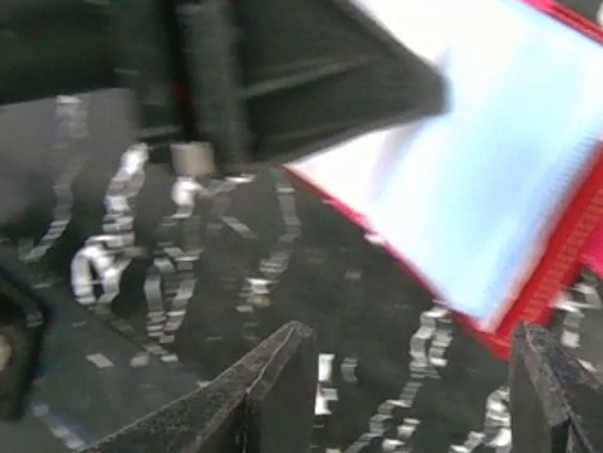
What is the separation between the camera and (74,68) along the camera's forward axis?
0.220m

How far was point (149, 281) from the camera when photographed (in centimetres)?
37.6

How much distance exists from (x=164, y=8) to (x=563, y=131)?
0.119m

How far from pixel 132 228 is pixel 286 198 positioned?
88 millimetres

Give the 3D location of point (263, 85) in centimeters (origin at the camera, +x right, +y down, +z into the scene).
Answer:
(-1.0, -3.9, 22.8)

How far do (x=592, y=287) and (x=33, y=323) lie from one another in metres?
0.282

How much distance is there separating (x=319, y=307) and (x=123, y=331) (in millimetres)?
114

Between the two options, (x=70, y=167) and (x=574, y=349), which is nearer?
(x=574, y=349)

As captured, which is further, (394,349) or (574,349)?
(394,349)

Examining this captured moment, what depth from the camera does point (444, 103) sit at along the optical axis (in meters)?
0.261

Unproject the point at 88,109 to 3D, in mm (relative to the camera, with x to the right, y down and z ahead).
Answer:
(-96, -54, 394)

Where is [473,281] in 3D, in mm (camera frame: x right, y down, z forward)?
(57, 18, 256)

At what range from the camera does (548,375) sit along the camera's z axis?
0.107 meters

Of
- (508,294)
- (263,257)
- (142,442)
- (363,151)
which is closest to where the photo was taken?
(142,442)

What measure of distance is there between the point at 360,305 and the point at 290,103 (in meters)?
0.098

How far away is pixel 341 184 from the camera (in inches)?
11.86

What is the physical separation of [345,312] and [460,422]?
62 mm

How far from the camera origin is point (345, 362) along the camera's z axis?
12.35 inches

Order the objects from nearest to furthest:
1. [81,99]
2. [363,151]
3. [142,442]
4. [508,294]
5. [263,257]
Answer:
[142,442] → [508,294] → [363,151] → [263,257] → [81,99]

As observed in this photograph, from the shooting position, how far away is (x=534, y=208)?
9.48 inches

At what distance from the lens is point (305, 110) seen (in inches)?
9.58

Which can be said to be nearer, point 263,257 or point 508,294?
point 508,294

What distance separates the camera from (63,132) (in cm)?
40.5
